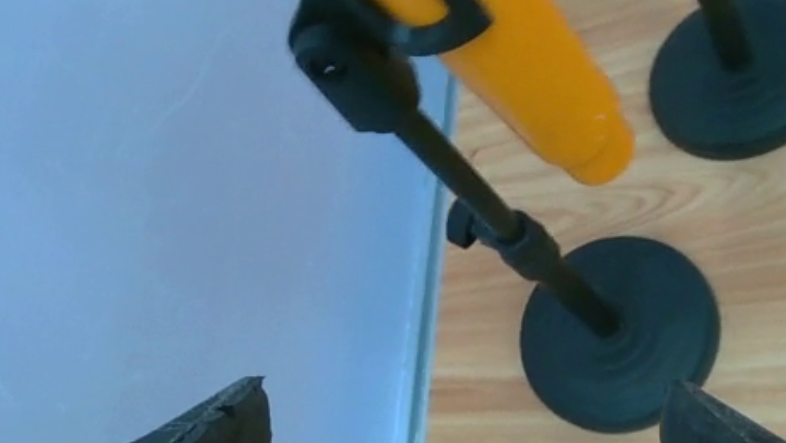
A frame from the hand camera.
Viewed in portrait after a clockwise quarter-turn, does the stand seen at (x=747, y=70) lie toward the bottom or top? bottom
If the photo were flipped vertically, which side would the stand seen at (x=747, y=70) be on, left or right? right
